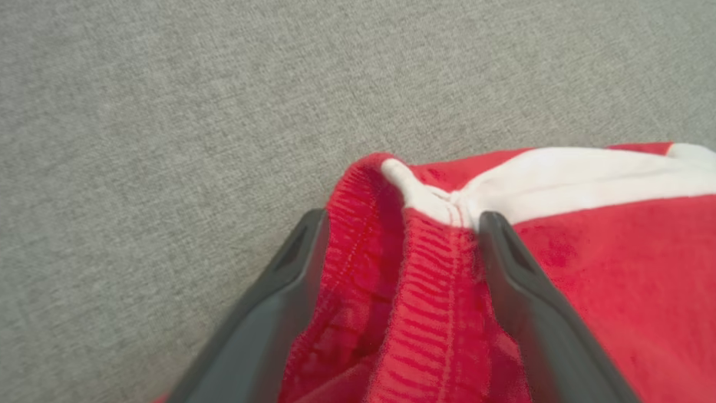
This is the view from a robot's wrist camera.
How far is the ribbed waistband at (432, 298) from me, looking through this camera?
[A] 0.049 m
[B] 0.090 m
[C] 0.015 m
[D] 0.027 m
B
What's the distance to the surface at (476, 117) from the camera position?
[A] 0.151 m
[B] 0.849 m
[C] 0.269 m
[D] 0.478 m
A
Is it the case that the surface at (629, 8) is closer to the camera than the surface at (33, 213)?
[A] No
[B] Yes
A
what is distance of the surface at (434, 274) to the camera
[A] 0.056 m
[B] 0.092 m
B
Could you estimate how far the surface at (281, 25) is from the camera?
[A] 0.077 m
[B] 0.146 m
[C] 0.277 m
B
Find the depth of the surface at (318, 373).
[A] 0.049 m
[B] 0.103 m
B
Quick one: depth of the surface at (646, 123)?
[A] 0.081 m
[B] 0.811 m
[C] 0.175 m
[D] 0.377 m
C
